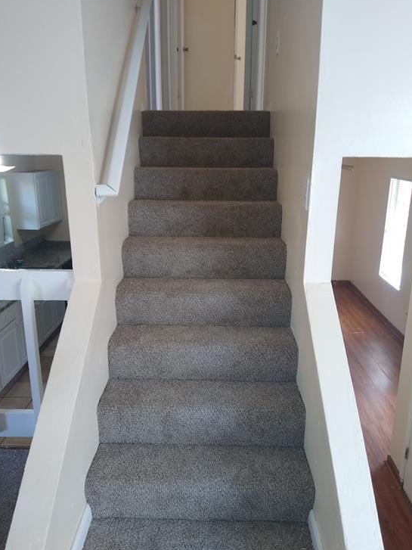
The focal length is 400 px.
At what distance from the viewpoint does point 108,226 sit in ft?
6.13

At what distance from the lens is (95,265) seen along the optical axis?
5.64 ft

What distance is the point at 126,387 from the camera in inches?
70.7

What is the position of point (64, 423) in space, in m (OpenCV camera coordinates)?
(-0.48, 0.51, 1.37)

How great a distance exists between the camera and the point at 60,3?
1.43 metres

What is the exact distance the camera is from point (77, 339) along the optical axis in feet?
5.12

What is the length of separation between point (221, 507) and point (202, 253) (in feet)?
3.88

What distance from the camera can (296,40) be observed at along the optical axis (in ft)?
6.05

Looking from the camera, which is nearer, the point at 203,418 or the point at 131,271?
the point at 203,418

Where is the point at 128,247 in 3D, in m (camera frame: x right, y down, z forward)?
(-0.41, -0.15, 2.15)

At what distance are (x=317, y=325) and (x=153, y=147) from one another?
1650mm

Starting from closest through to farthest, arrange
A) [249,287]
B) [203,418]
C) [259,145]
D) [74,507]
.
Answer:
[74,507]
[203,418]
[249,287]
[259,145]

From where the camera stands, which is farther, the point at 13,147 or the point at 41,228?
the point at 41,228

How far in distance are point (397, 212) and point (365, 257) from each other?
95 cm

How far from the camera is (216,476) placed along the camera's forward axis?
154 centimetres

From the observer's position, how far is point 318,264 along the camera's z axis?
1671mm

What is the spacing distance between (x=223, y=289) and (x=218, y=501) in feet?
3.05

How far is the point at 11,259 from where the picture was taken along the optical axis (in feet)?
9.37

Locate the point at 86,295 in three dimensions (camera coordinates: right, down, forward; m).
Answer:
(-0.50, 0.09, 1.68)

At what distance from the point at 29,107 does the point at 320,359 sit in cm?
145

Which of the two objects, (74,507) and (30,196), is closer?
(74,507)

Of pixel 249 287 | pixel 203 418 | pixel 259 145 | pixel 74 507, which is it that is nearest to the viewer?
pixel 74 507

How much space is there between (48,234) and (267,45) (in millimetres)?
1990
